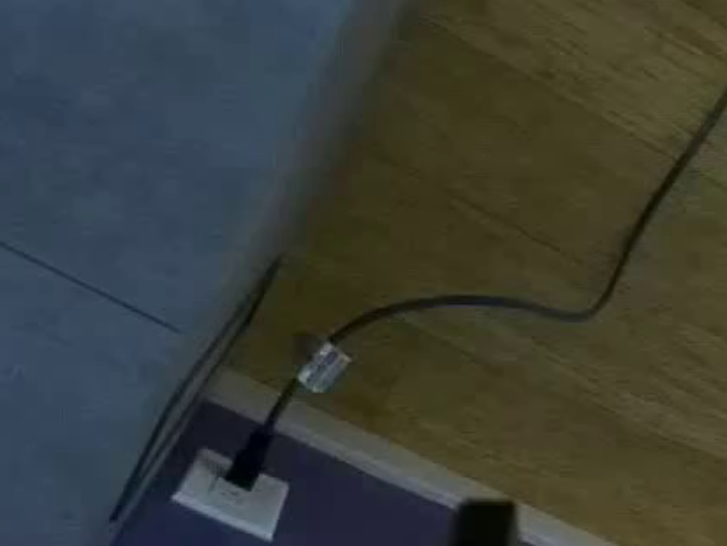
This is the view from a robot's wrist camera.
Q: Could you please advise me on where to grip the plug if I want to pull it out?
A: Hold the plug body, not the cord.
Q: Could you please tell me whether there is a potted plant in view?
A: No, there isn't.
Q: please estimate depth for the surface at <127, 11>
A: Close to 0.563m.
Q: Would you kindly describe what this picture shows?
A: A dark cord with a pale tag runs across a wood-look surface to a white outlet on a purple surface, beside a large blue-grey panel.
